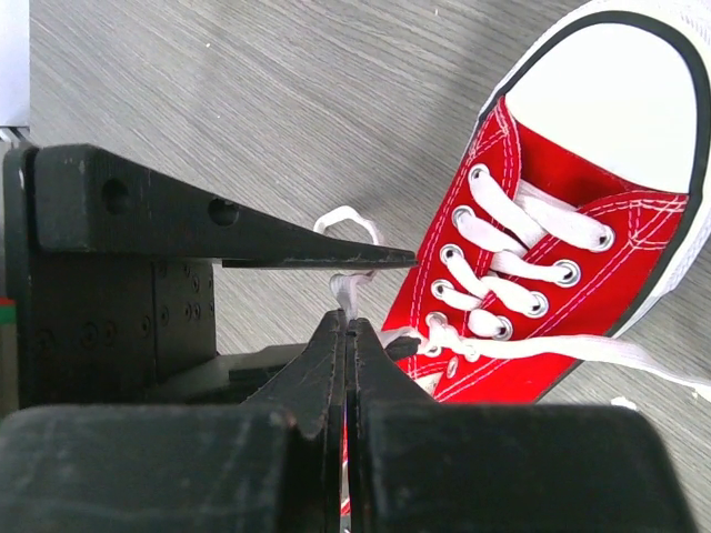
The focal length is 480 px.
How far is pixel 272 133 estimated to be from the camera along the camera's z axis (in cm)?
29.8

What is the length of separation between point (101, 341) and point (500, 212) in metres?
0.13

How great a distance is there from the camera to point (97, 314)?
0.12 meters

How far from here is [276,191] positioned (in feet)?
1.01

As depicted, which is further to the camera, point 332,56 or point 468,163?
point 332,56

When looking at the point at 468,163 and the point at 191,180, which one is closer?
the point at 468,163

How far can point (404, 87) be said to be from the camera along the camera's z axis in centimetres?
23.5

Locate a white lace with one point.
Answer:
(348,283)

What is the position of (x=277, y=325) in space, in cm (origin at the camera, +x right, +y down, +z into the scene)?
(-5.6, 4.2, 34.2)

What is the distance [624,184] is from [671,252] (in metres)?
0.03

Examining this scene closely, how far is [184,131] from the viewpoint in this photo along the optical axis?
351 millimetres

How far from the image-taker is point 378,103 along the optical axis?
0.25 meters

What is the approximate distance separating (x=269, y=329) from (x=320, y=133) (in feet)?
0.49

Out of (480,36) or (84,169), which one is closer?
(84,169)

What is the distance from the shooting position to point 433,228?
19.6cm

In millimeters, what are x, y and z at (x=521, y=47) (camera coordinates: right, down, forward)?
(69, -91, 198)

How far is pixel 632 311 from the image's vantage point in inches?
6.68

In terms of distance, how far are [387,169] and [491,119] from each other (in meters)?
0.09
